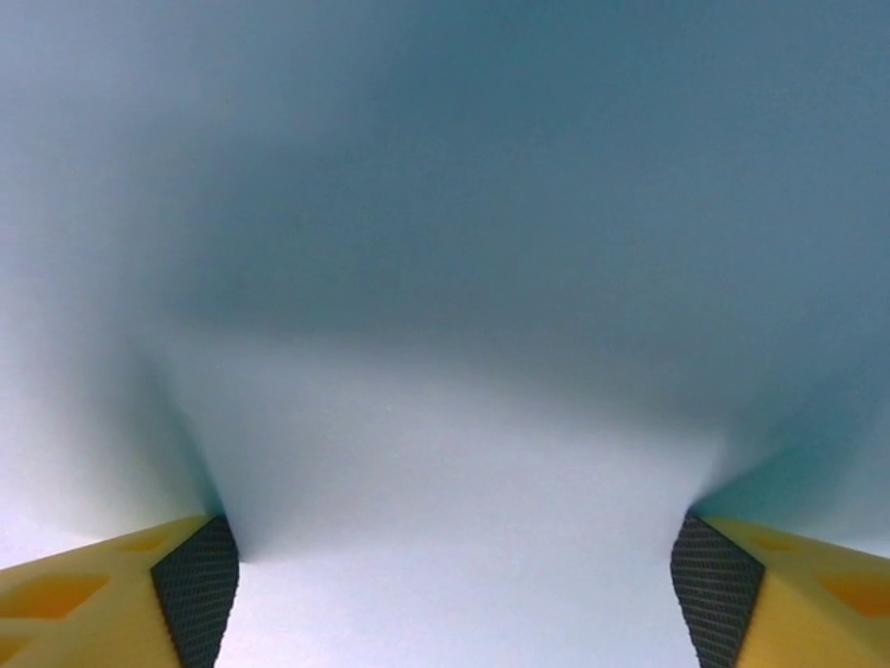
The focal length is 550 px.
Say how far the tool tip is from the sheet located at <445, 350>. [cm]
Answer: 3.8 cm
